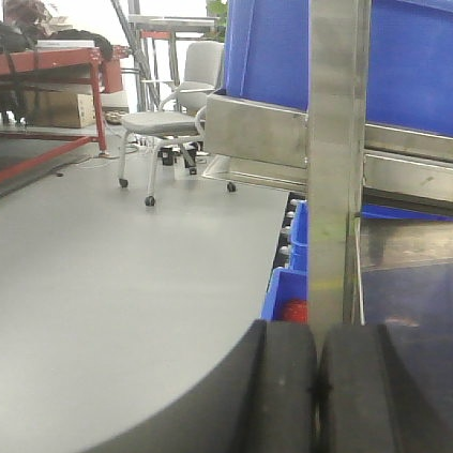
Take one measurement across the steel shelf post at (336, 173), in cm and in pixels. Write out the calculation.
Actual span ~ 6.3 cm
Opposite edges: (307, 173), (362, 174)
Span in the image = sqrt((362 - 307)**2 + (174 - 173)**2) = 55 px
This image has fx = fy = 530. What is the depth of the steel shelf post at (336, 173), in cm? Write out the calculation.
Depth = focal length * actual span / span in the image = 530 * 6.3 / 55 = 60.7 cm
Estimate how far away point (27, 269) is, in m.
2.082
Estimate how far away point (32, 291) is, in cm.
190.7
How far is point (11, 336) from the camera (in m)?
1.643
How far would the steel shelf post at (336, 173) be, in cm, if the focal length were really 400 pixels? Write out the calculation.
Depth = focal length * actual span / span in the image = 400 * 6.3 / 55 = 45.8 cm
